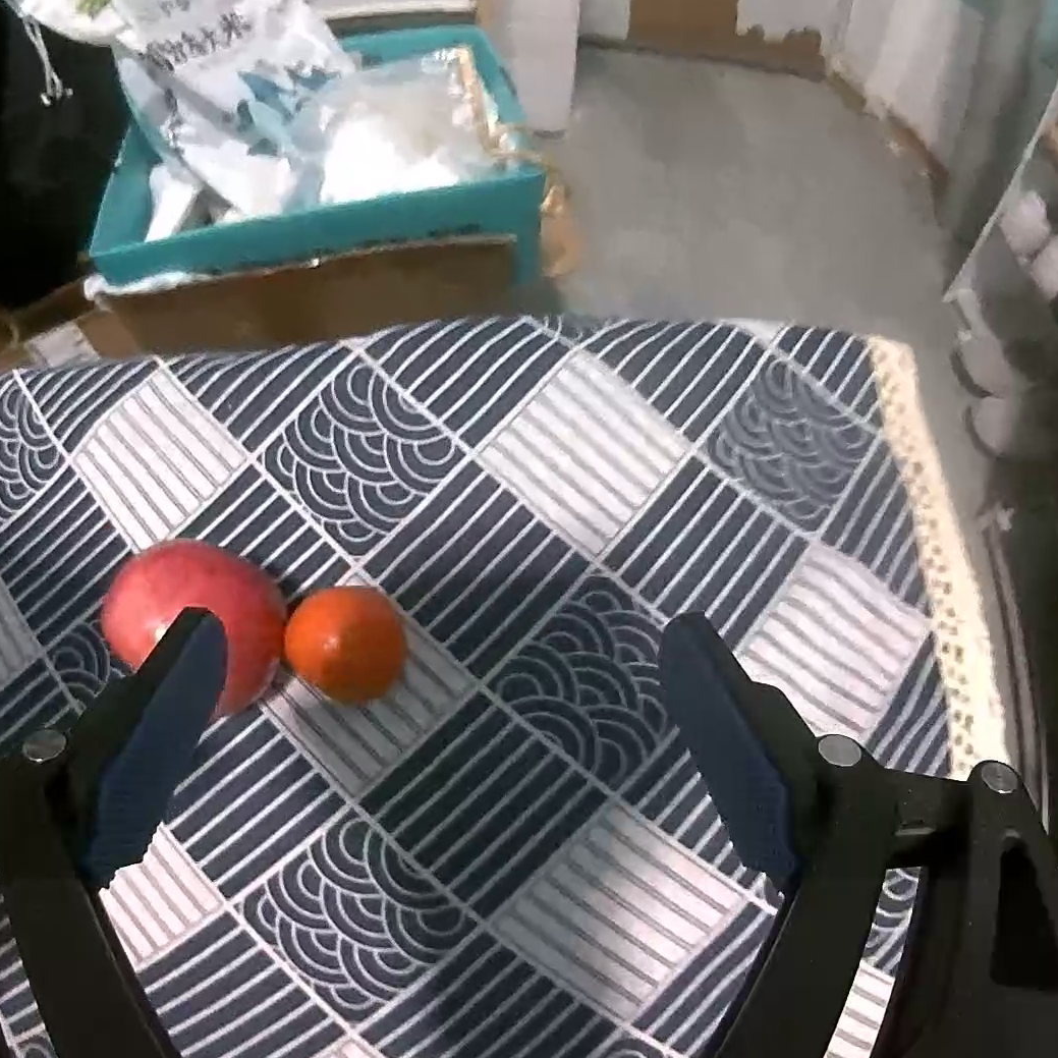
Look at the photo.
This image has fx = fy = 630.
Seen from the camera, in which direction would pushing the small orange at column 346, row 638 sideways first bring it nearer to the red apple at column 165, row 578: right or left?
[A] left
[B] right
[A] left

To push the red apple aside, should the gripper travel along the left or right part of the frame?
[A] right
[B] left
[B] left

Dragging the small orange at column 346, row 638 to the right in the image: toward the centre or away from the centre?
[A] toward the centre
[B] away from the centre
[A] toward the centre

